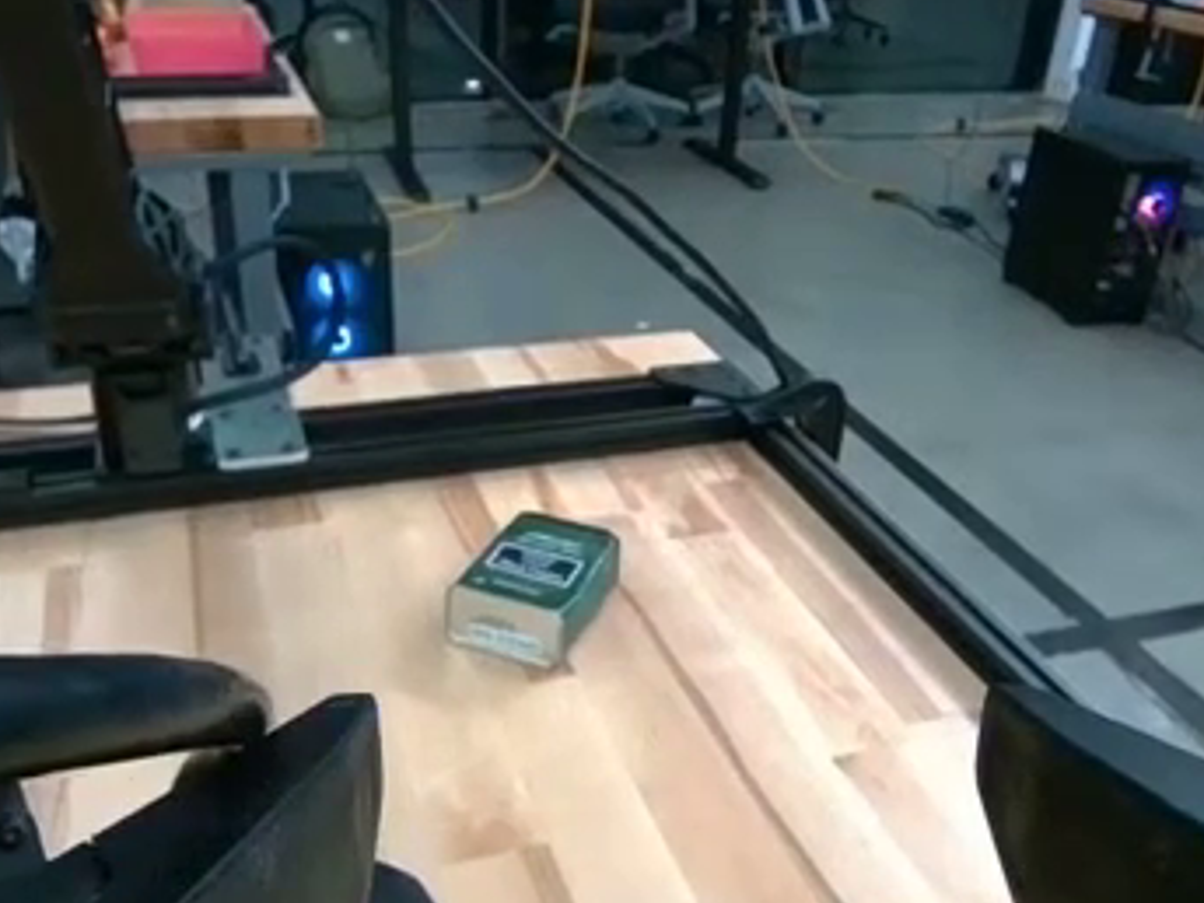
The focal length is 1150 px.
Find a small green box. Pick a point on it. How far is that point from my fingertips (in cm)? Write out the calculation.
Where the fingertips would meet: pixel (711, 756), depth ~ 10.9 cm
Small green box: pixel (533, 593), depth ~ 53.3 cm
Ahead = object depth - fingertip depth = 53.3 - 10.9 = 42.4 cm
Right of the fingertips ~ -4.2 cm
Down from the fingertips ~ -0.4 cm
Straight-line distance = sqrt(ahead**2 + right**2 + down**2) = sqrt(42.4**2 + (-4.2)**2 + (-0.4)**2) = 42.6 cm
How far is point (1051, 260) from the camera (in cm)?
350.6
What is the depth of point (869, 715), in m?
0.518
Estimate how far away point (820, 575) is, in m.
0.613
